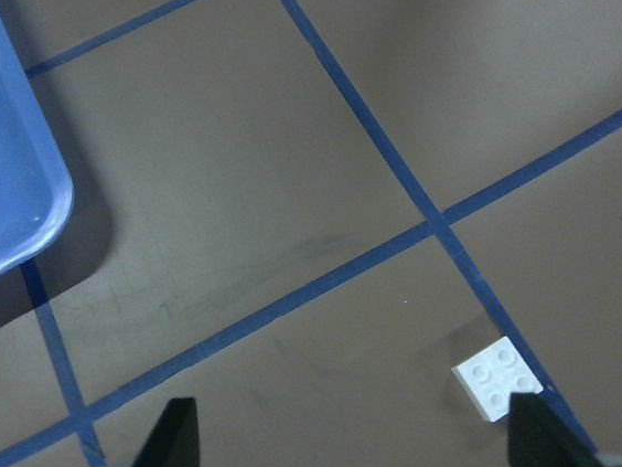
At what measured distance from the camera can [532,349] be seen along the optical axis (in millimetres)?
287

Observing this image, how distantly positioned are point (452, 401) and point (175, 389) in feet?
0.515

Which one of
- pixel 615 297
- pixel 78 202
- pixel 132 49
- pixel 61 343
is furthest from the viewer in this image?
pixel 132 49

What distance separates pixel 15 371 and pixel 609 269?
14.05 inches

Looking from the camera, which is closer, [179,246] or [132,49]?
[179,246]

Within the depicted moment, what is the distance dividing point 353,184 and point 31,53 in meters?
0.264

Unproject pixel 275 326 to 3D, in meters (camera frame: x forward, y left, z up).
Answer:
(0.304, 0.021, -0.055)

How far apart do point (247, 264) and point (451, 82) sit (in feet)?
0.599

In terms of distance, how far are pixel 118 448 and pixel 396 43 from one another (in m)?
0.312

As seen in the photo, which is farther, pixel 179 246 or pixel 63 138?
pixel 63 138

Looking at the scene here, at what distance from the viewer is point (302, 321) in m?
0.303

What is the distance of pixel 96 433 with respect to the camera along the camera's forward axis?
29.5 centimetres

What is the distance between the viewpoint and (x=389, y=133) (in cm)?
33.4

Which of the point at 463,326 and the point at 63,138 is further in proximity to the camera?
the point at 63,138

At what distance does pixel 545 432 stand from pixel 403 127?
0.794 ft

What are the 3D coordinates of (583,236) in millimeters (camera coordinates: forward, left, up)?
(303, -163, -2)

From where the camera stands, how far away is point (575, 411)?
0.275 metres

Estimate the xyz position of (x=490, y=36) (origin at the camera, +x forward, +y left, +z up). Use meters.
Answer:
(0.349, -0.124, 0.136)

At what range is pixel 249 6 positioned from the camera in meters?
0.376

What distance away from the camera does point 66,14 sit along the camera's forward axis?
0.388 metres

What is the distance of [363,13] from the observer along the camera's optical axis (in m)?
0.364

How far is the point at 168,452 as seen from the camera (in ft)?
0.388

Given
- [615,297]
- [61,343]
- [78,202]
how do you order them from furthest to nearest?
[78,202] > [61,343] > [615,297]
